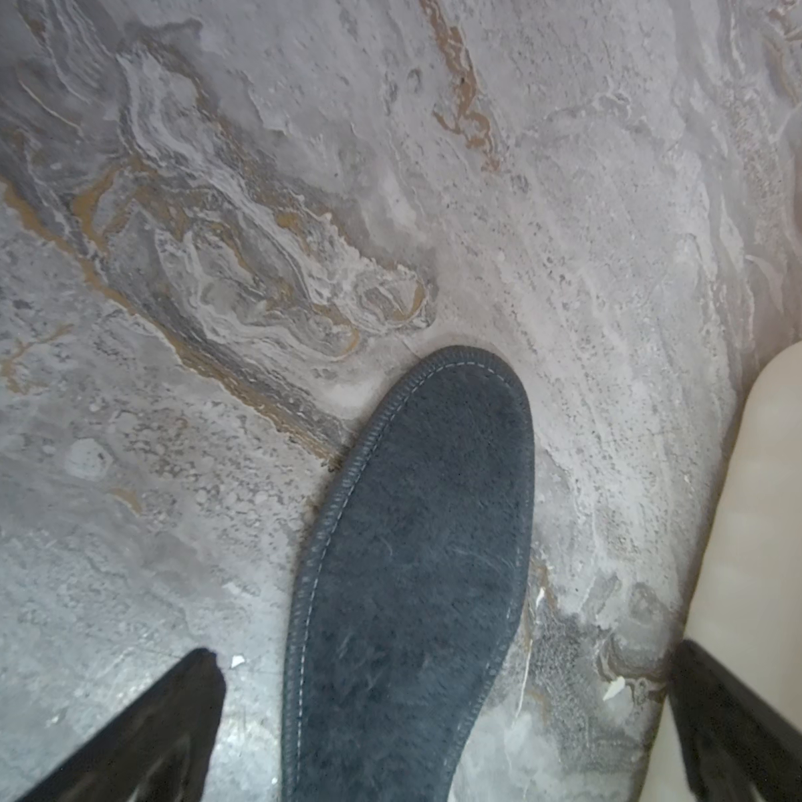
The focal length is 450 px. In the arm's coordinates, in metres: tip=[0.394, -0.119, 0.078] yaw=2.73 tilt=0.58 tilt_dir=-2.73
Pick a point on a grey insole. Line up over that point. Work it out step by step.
Grey insole: pixel (413, 555)
Going straight down, the gripper lands at: (376, 565)
Error right in the image ≈ 0.014 m
Error up in the image ≈ 0.002 m
Image right, in the arm's axes = (cos(yaw), sin(yaw)) = (cos(2.73), sin(2.73)) = (-0.916, 0.400)
Image up, in the arm's axes = (-sin(yaw), cos(yaw)) = (-0.400, -0.916)
Move = error right · image right + error up · image up = 0.014 · (-0.916, 0.400) + 0.002 · (-0.400, -0.916) = (-0.014, 0.004) m
Target = tip + move = (0.394, -0.119) + (-0.014, 0.004) = (0.380, -0.115) m
Distance to move = √((-0.014)² + 0.004²) = 0.015 m
Lined up before moving (within 0.02 m)? 0.015 < 0.02, so yes
